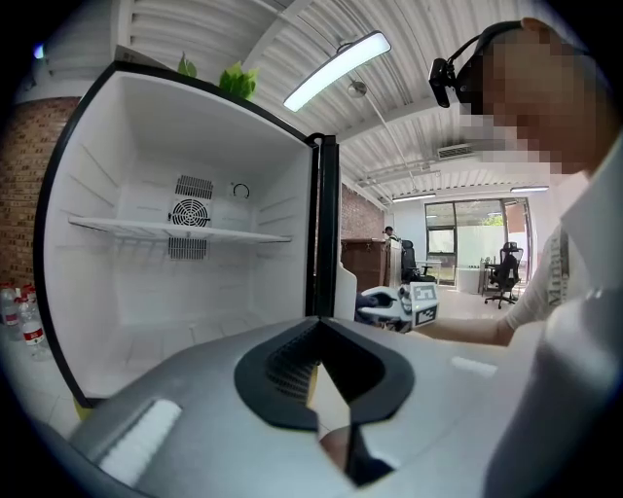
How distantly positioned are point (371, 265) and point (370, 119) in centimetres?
217.9

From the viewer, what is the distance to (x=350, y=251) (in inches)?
52.57

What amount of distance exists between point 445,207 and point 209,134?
5110 millimetres

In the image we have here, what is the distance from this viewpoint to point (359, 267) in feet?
4.21

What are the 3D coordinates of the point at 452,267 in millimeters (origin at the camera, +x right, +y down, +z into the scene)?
(3808, 566, 3200)

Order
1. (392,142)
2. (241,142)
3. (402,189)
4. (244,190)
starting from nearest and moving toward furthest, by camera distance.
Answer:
(241,142) < (244,190) < (392,142) < (402,189)

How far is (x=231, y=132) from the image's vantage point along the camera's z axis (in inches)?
8.11

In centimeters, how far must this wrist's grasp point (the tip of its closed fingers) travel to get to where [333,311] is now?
17.7

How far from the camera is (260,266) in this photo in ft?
1.21

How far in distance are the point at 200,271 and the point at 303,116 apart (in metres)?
2.51

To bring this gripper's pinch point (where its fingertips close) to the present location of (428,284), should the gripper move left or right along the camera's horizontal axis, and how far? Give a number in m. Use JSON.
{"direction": "right", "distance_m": 0.260}

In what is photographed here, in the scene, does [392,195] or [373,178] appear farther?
[392,195]

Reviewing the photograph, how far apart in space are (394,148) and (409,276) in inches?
95.97

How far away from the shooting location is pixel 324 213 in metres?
0.27

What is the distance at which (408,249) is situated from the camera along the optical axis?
2648mm

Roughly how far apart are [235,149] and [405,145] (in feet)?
10.38

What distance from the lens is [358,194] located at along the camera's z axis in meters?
3.65

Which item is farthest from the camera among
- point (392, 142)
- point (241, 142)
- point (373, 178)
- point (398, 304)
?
point (373, 178)

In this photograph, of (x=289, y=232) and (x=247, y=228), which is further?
(x=247, y=228)

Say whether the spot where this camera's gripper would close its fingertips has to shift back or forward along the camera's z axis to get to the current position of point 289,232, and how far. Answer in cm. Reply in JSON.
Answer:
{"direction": "forward", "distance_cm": 19.6}

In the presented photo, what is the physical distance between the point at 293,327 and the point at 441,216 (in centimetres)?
501.8

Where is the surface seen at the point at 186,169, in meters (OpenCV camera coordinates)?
(-0.303, -0.184, 0.257)

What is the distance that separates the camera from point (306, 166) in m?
0.28

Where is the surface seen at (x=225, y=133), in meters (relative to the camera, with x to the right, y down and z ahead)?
(-0.164, -0.210, 0.205)

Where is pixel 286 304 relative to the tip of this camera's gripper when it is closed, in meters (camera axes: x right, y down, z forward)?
(-0.069, 0.071, 0.194)

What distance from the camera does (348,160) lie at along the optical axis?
2903 mm

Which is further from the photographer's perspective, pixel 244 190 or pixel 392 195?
pixel 392 195
